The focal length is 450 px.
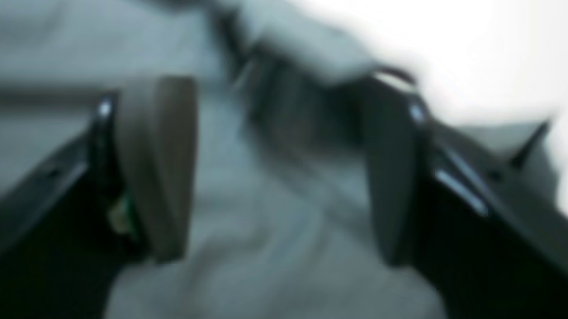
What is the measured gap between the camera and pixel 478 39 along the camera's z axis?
29.1 cm

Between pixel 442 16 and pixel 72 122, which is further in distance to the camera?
pixel 442 16

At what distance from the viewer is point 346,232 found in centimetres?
21.8

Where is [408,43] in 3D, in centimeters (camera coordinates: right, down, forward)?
(7.6, -7.2, 27.6)

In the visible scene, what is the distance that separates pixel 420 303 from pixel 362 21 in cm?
16.5

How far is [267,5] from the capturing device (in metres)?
0.253

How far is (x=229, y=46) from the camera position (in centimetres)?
24.6

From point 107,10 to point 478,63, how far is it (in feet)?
0.731

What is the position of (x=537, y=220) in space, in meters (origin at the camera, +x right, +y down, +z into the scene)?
(0.038, 0.009, 0.069)

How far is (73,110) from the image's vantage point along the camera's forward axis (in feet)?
0.707

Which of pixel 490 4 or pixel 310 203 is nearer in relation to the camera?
pixel 310 203

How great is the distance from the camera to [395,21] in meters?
0.282

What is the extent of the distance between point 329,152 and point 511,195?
0.158m

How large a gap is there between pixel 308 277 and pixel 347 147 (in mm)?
70

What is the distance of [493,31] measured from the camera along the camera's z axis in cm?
29.7

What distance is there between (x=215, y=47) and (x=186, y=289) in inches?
5.02

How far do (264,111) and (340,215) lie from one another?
0.065 metres

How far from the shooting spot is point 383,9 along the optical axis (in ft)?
0.934

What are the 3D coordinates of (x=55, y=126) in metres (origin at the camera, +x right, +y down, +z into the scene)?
(-0.108, -0.016, 0.211)

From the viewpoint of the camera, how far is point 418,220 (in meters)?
0.093
